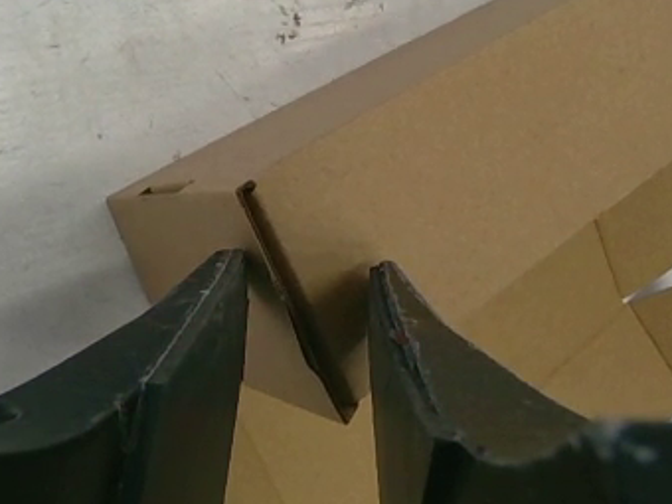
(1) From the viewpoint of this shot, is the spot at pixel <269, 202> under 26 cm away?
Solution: yes
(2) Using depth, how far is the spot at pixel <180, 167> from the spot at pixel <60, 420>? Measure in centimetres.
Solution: 13.8 cm
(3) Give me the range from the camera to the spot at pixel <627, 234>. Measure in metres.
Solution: 0.326 m
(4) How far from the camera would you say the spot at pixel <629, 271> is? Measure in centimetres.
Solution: 32.8 cm
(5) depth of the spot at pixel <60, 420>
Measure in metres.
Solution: 0.073 m
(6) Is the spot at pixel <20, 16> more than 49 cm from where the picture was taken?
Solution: no
